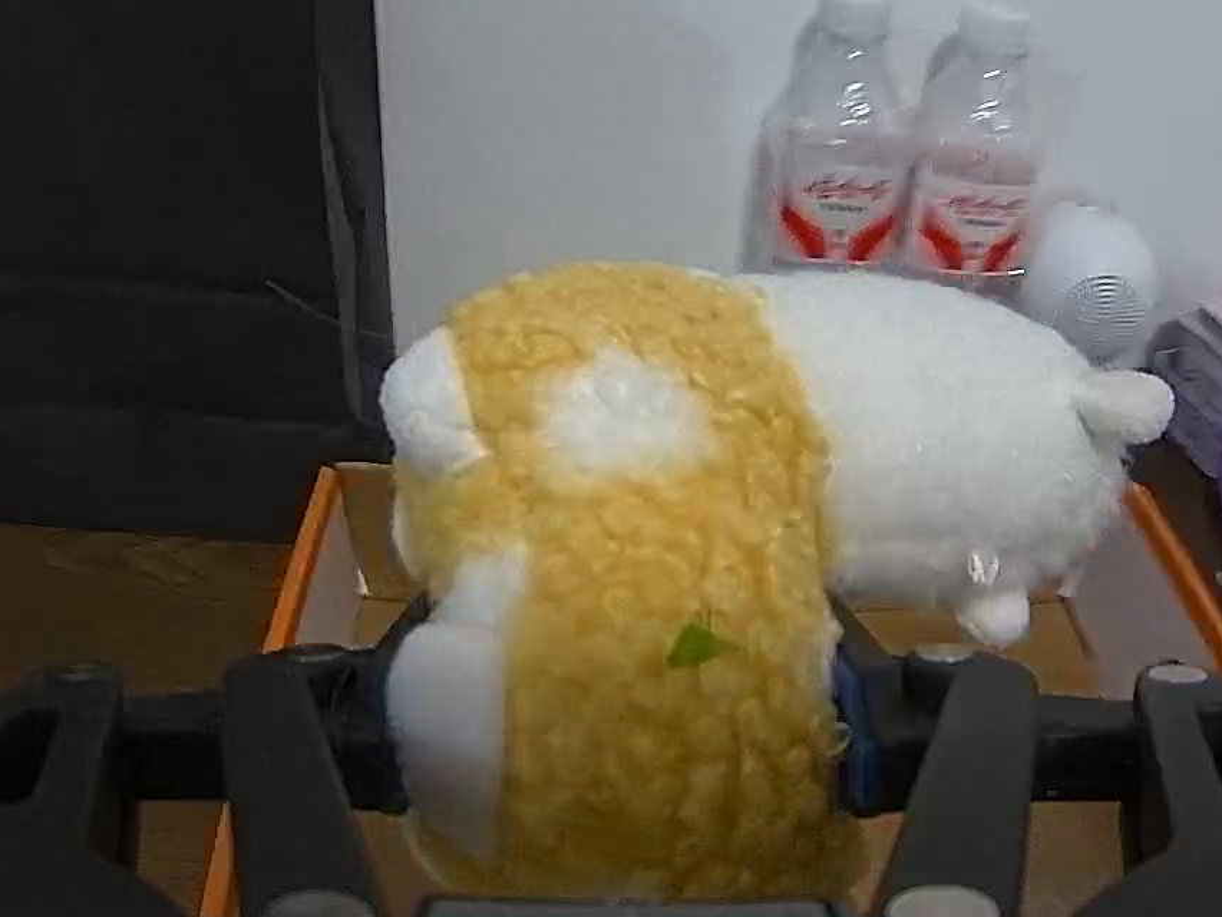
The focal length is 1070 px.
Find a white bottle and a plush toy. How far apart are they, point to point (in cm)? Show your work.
White bottle: pixel (835, 154), depth: about 46.5 cm
Plush toy: pixel (643, 465), depth: about 12.1 cm
Offset across the image: about 13.1 cm
Depth offset = 46.5 - 12.1 = 34.4 cm
Distance = sqrt(offset across the image^2 + depth offset^2) = sqrt(13.1^2 + 34.4^2) = 36.8 cm
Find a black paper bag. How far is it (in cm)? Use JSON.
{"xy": [85, 43], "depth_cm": 34.8}
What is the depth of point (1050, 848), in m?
0.338
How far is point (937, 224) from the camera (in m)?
0.481
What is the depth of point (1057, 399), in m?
0.150
